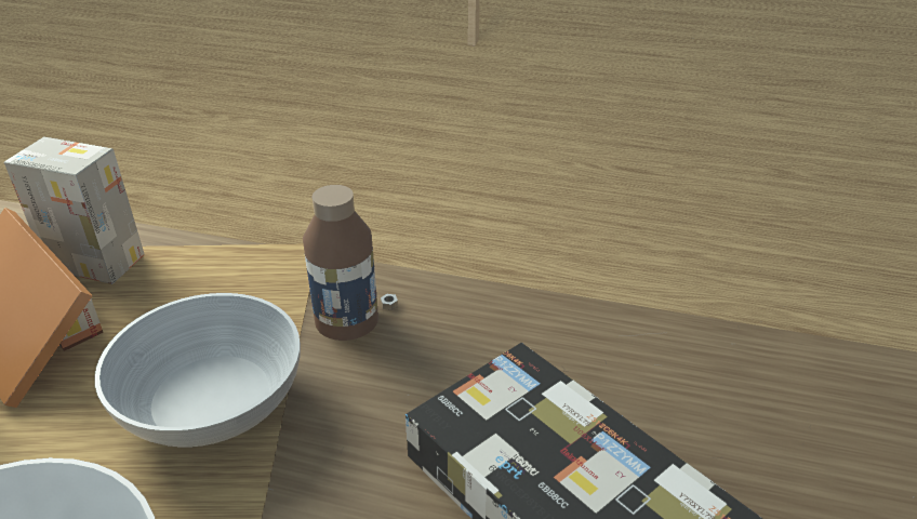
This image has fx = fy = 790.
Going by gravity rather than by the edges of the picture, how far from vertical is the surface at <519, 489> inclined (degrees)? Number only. 90
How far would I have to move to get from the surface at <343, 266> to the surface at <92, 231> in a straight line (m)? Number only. 0.229
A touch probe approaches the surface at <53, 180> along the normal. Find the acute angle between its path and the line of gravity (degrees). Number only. 90
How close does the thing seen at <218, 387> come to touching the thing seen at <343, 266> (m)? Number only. 0.034
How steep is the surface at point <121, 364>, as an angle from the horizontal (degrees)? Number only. 66
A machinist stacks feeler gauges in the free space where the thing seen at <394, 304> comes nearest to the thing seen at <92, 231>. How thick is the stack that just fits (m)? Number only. 0.232
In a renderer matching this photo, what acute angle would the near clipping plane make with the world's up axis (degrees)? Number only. 36
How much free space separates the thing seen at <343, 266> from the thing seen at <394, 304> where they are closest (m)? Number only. 0.005
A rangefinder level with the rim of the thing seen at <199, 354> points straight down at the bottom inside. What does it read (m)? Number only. 0.040
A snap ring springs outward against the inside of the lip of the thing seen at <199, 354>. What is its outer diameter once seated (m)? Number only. 0.130
